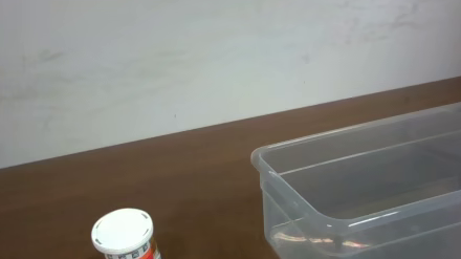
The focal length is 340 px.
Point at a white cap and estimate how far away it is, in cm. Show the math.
Position in the image: (123, 230)
Endpoints: (91, 231), (152, 231)
Size in the image = 152 - 91 = 61 px
Actual size ~ 3.4 cm
Depth = focal length * actual size / size in the image = 340 * 3.4 / 61 = 19.0 cm
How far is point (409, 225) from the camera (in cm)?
24.8
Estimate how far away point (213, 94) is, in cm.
63.2
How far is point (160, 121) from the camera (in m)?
0.629
